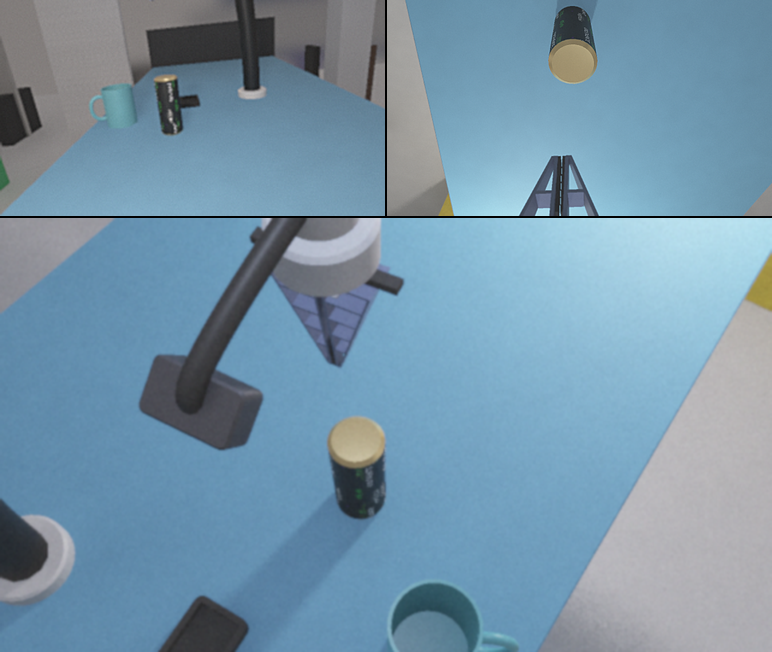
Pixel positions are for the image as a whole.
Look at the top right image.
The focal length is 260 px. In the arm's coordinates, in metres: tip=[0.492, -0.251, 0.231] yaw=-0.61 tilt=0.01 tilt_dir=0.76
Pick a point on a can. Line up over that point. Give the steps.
Can: at (572, 47)
Where the gripper would land: (566, 39)
Gap right in the image: about 0.005 m
Gap up in the image: about -0.006 m
Image right, in the arm's axes = (cos(yaw), sin(yaw)) = (cos(-0.61), sin(-0.61)) = (0.820, -0.573)
Image up, in the arm's axes = (-sin(yaw), cos(yaw)) = (0.573, 0.820)
Move = gap right * image right + gap up * image up = 0.005 * (0.820, -0.573) + (-0.006) * (0.573, 0.820) = (0.001, -0.008) m
Target = tip + move = (0.492, -0.251) + (0.001, -0.008) = (0.493, -0.259) m
Length of the move = sqrt(0.001^2 + (-0.008)^2) = 0.008 m
Lined up to begin with (within 0.02 m)? 0.008 < 0.02, so yes
